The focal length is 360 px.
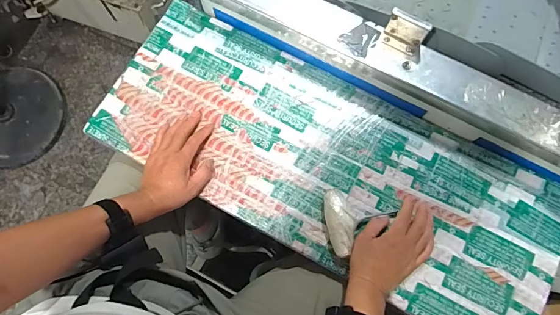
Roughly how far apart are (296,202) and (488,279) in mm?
342

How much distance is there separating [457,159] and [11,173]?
4.904ft

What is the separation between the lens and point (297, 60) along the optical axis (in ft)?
2.271

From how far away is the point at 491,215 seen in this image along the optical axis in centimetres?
62.3

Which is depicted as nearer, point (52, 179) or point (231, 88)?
point (231, 88)

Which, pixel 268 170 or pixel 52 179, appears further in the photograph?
pixel 52 179

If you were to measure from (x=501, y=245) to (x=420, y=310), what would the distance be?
0.586 feet

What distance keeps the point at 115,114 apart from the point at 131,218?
0.214 meters

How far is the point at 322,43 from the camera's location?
629 millimetres

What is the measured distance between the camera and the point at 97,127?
2.153 feet

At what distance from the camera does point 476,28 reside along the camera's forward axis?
0.667 meters

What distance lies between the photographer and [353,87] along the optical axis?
67.6 cm

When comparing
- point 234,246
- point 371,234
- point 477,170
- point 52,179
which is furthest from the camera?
point 52,179

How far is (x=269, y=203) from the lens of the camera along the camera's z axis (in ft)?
2.054

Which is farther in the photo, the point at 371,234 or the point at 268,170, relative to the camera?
the point at 268,170

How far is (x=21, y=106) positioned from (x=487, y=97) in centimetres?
153.4

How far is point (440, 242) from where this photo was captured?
0.610 meters

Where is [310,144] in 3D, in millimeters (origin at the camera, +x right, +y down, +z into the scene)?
(56, -23, 652)

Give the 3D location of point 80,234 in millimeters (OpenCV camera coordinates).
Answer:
(-271, 104, 491)

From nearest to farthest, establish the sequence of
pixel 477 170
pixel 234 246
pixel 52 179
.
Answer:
pixel 477 170
pixel 234 246
pixel 52 179

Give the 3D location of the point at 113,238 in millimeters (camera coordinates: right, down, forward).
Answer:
(-255, 124, 550)

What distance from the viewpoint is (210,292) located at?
55.9 centimetres

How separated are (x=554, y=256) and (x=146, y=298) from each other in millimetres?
666
